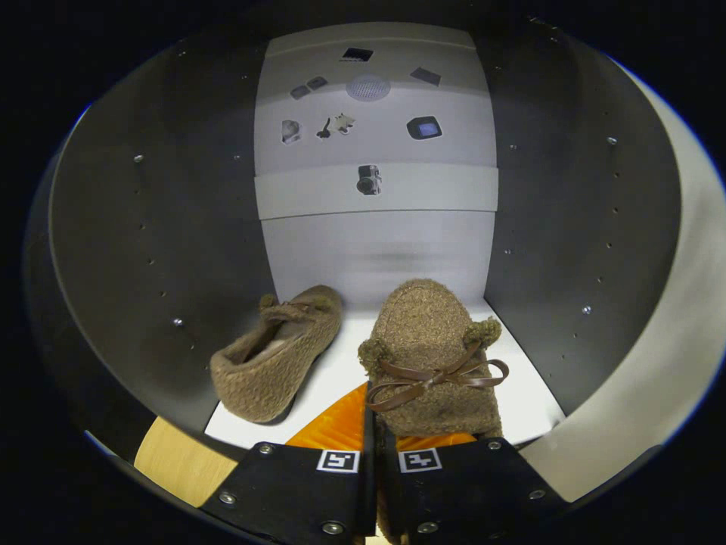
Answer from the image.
Estimate, in the real 3D scene, the distance from the spot at x=372, y=259 to the spot at x=310, y=329. (in cm) No need to be exact. Leave out the unit.

17

What distance separates the spot at x=337, y=379 from the camera? (in cm) No need to be exact. Leave out the unit.

24

Say whether the spot at x=372, y=259 sits closer to the lens than the spot at x=563, y=169 does. Write 1 for yes and 0 for no.

0

Depth to the spot at x=310, y=329, please. (in cm) No need to be exact. Leave out the unit.

24

camera to the spot at x=488, y=290 distance pls
(in cm) No need to be exact. Leave out the unit.

36

